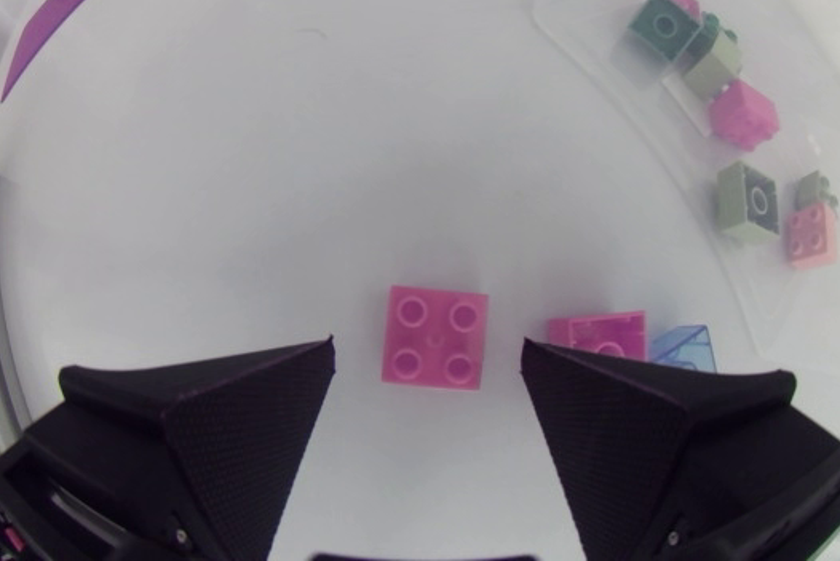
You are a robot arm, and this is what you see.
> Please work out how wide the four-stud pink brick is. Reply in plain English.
Just about 31 mm.
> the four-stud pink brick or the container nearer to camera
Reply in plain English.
The four-stud pink brick, by the look of it.
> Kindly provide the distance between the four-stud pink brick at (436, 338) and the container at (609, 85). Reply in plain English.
Around 145 mm, point to point.
